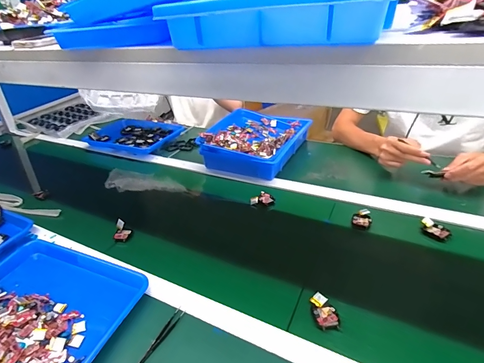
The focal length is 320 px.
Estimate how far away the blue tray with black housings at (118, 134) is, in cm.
119.5
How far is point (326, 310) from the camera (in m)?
0.513
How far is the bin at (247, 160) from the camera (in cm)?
104.5
